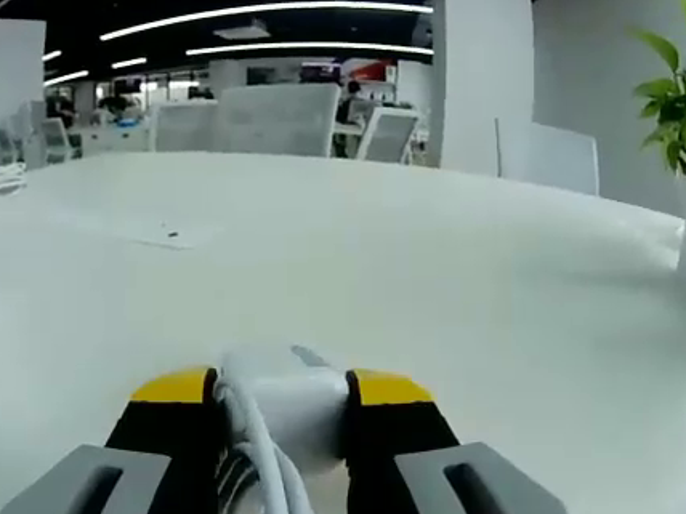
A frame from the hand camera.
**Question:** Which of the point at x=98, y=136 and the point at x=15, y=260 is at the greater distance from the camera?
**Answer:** The point at x=98, y=136 is deeper.

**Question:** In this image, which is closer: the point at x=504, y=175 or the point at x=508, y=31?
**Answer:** It looks like the point at x=504, y=175 is nearer.

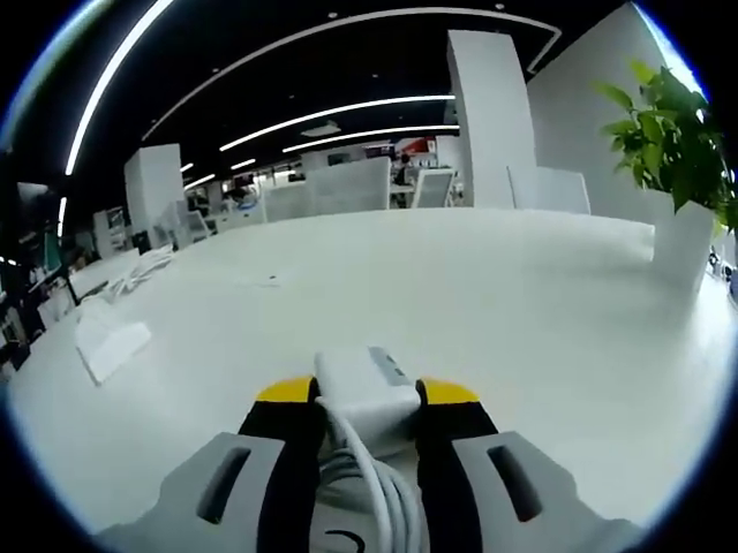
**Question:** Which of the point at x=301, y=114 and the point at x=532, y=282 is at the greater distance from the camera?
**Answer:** The point at x=301, y=114 is deeper.

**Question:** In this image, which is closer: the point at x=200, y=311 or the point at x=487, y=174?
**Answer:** It looks like the point at x=200, y=311 is nearer.

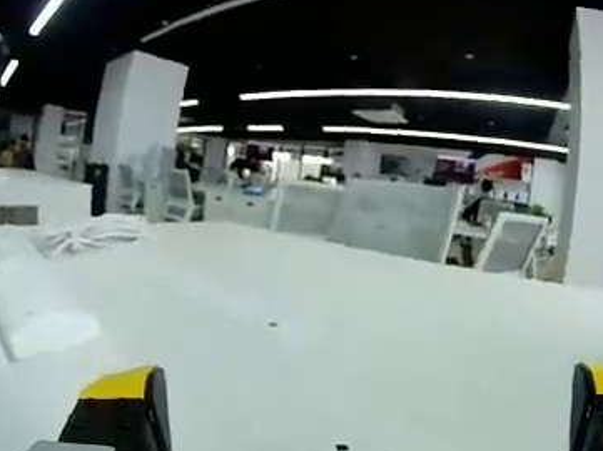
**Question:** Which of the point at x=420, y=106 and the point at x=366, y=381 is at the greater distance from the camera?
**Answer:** The point at x=420, y=106 is deeper.

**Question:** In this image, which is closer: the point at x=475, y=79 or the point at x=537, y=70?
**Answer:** It looks like the point at x=537, y=70 is nearer.

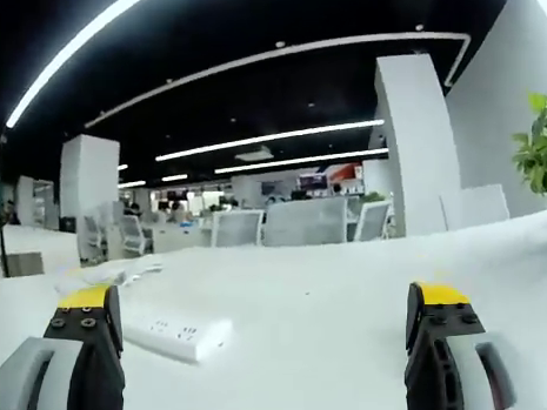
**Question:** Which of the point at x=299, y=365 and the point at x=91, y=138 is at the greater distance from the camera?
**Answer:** The point at x=91, y=138 is deeper.

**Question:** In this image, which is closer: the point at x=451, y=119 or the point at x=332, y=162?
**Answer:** It looks like the point at x=451, y=119 is nearer.

